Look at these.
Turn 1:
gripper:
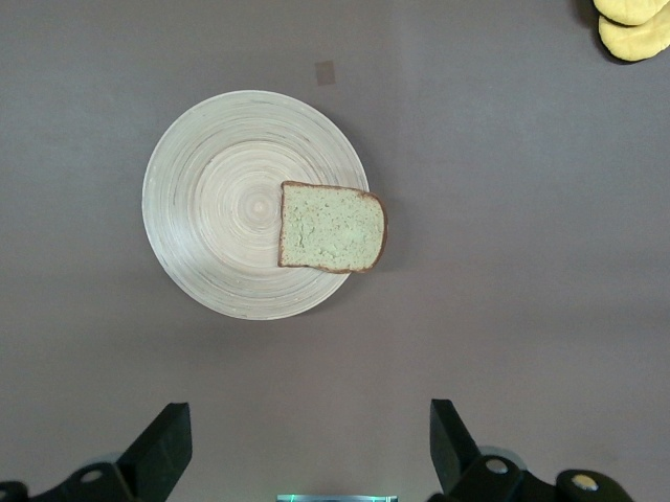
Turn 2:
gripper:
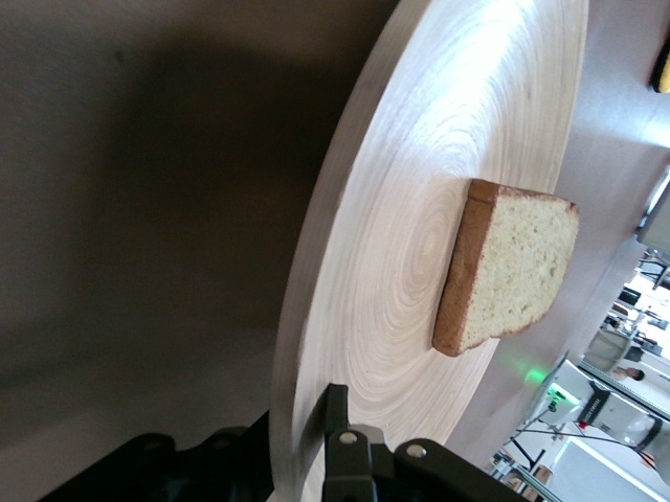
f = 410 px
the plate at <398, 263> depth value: 20 centimeters.
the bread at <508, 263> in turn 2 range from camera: 26 centimeters.
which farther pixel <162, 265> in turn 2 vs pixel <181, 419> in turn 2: Pixel <181, 419> in turn 2.
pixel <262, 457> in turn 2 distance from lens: 11 centimeters.
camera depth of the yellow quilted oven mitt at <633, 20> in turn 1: 49 centimeters.
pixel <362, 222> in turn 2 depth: 15 centimeters.
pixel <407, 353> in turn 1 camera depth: 60 centimeters.
